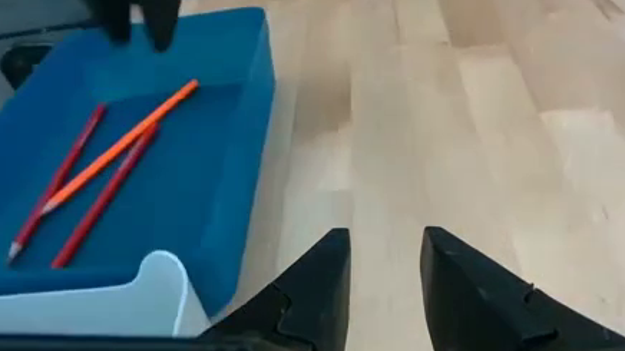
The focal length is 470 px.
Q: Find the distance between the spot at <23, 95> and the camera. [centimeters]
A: 36.1
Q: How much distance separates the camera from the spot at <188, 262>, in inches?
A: 8.9
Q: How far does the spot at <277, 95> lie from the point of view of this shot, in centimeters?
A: 40.9
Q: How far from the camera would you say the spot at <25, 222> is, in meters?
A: 0.345
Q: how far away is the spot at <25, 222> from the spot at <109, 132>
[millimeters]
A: 103
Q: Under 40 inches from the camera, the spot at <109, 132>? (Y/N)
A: Y
